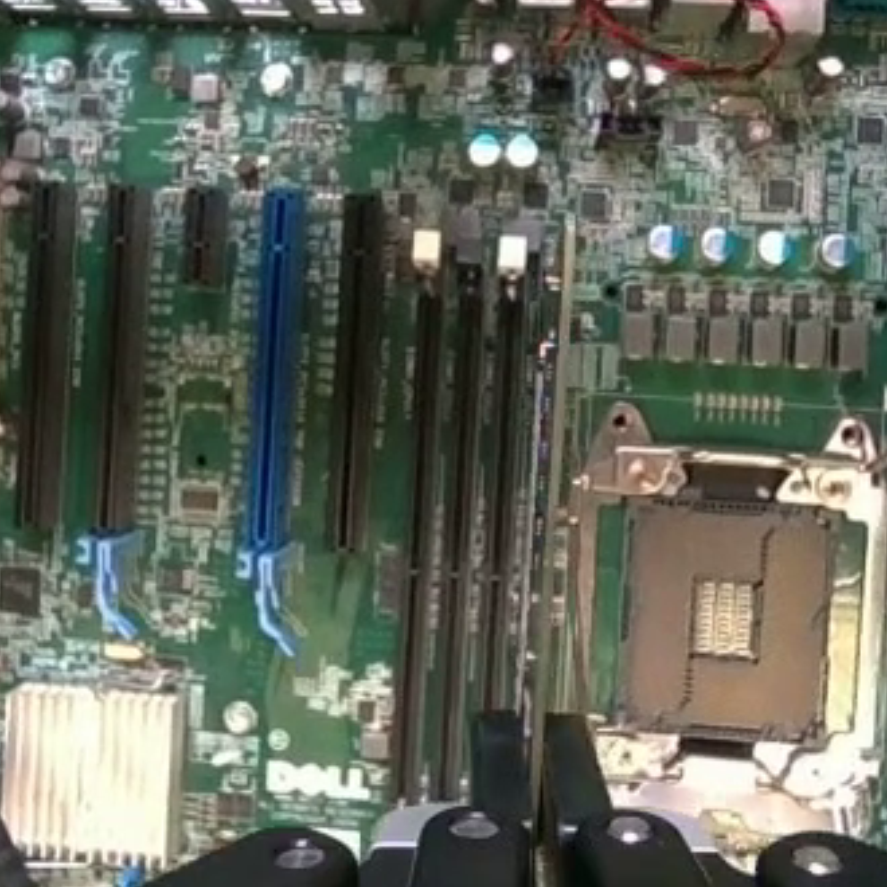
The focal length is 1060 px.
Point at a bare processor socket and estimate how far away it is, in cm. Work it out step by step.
Position in the image: (727, 614)
Endpoints: (587, 628), (885, 641)
Apparent size = √((885 - 587)² + (641 - 628)²) = 298 px
Real size ≈ 7.3 cm
Distance from the camera = focal length × real size / apparent size = 1060 × 7.3 / 298 = 26.0 cm
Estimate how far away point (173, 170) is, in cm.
27.8
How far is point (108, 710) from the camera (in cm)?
26.8
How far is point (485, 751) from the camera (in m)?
0.12
